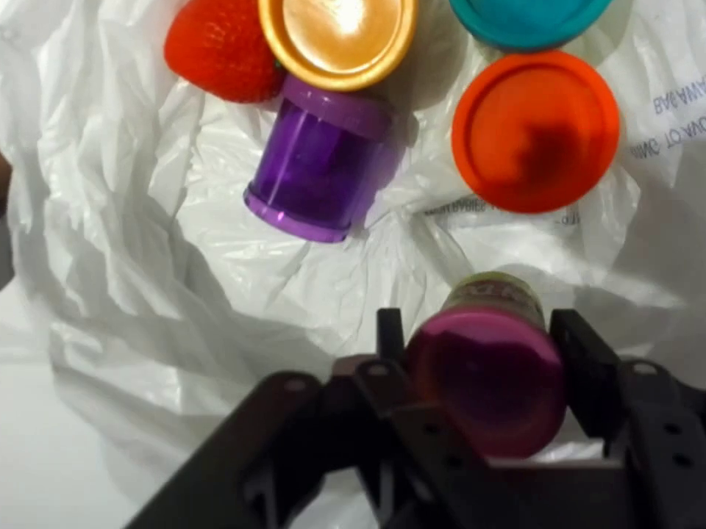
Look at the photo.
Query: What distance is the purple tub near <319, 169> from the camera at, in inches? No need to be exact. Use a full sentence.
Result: The purple tub near <319, 169> is at a depth of 8 inches.
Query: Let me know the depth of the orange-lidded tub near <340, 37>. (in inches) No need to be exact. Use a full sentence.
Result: In camera coordinates, the orange-lidded tub near <340, 37> has a depth of 7 inches.
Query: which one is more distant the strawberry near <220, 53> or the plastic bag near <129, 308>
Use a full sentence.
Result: In terms of distance to the camera, between the strawberry near <220, 53> and the plastic bag near <129, 308> the larger belongs to the plastic bag.
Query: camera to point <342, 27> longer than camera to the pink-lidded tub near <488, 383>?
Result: yes
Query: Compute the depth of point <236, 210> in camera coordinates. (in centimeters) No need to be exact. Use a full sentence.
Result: From the viewpoint of this photo, point <236, 210> is 26 centimeters away.
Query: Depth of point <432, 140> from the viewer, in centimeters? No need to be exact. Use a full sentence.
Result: Point <432, 140> appears at a camera distance of 23 centimeters.
